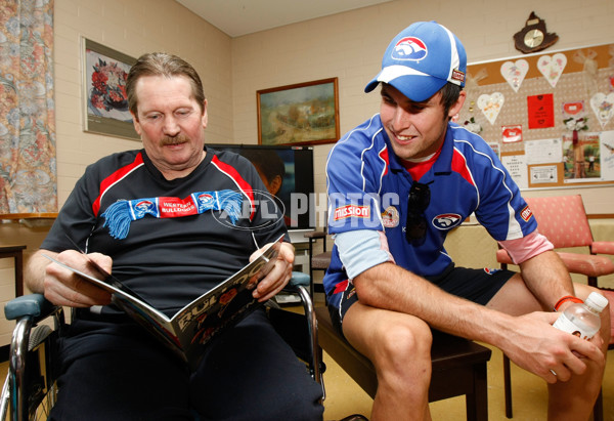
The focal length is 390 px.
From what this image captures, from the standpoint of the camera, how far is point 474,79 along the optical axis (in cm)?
353

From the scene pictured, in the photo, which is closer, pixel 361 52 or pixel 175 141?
pixel 175 141

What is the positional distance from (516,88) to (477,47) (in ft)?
1.73

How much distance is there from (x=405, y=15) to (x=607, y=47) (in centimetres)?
171

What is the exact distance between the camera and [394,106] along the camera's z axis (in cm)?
115

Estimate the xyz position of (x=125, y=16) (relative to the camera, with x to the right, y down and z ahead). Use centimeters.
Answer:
(-153, -163, 324)

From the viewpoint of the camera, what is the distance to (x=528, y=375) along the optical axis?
2074 mm

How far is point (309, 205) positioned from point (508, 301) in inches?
113

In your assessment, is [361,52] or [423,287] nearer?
[423,287]

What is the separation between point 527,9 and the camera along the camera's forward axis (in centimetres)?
338

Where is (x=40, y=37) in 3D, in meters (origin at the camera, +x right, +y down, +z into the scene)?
(-1.72, -1.11, 2.48)

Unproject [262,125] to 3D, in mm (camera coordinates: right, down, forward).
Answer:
(-511, -975, 4426)

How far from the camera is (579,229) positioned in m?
2.23

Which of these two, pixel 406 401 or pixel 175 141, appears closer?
pixel 406 401

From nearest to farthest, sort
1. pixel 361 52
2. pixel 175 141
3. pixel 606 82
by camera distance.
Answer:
pixel 175 141
pixel 606 82
pixel 361 52

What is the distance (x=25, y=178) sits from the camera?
238cm

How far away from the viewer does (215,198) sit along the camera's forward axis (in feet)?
3.78

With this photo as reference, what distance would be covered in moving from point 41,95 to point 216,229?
7.06 feet

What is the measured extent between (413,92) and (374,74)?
3.02 m

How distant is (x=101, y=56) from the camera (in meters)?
2.98

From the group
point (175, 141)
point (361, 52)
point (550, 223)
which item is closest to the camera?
point (175, 141)

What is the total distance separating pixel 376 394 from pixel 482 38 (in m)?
3.60

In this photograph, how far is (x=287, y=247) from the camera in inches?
43.8
